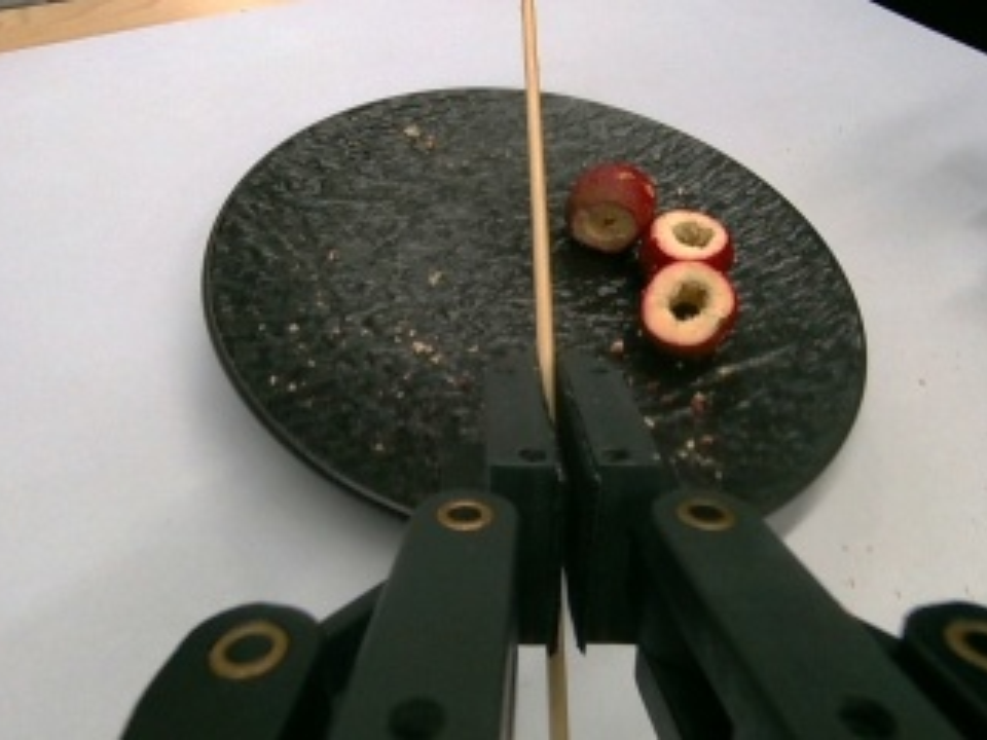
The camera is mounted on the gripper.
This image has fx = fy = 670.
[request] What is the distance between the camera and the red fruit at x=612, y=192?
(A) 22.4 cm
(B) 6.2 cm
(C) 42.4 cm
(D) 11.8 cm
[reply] A
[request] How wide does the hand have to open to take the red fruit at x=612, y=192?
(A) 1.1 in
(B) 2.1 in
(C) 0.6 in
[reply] A
